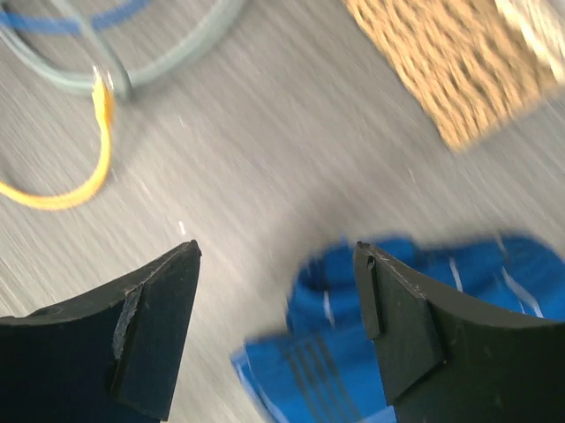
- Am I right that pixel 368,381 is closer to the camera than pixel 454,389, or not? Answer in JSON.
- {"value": false}
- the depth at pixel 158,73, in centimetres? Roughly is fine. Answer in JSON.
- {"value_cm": 32}
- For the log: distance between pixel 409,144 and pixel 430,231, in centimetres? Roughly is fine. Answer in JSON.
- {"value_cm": 8}
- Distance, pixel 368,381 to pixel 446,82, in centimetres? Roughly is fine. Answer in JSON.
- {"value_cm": 24}
